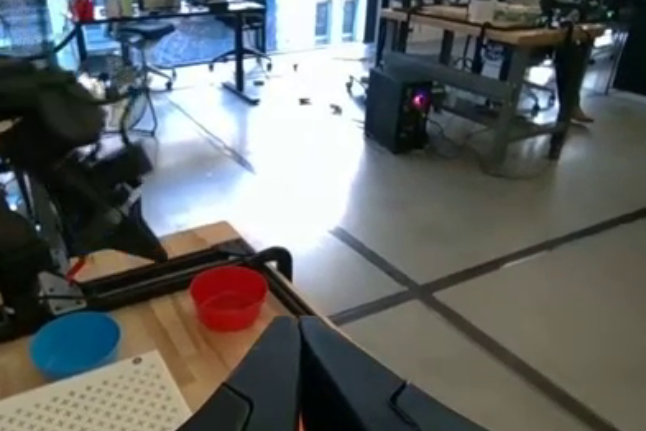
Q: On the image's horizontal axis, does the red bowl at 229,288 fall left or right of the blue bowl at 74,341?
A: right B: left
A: A
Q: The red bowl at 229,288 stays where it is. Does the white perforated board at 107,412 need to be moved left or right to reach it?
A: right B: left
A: A
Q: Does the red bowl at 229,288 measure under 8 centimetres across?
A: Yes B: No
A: B
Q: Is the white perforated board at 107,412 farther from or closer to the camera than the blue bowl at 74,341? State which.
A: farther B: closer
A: B
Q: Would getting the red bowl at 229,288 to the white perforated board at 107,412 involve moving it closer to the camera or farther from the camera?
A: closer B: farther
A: A
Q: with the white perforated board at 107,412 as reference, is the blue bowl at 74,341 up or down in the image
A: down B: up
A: B
